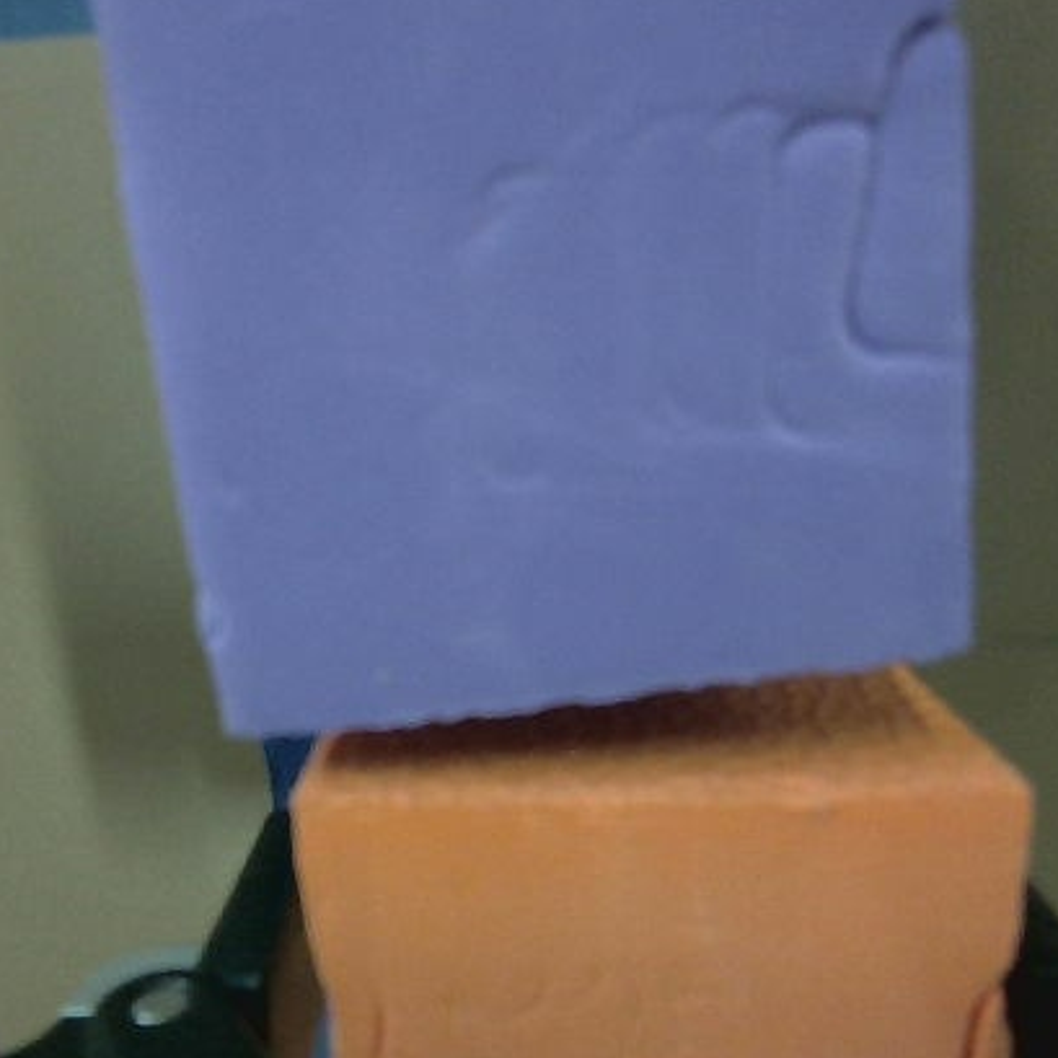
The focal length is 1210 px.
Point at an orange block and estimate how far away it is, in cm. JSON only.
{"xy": [668, 955], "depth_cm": 9.8}
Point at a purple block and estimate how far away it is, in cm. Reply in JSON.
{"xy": [565, 332], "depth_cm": 7.6}
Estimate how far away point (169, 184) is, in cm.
7.4
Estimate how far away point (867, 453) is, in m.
0.079
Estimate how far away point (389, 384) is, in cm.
7.7
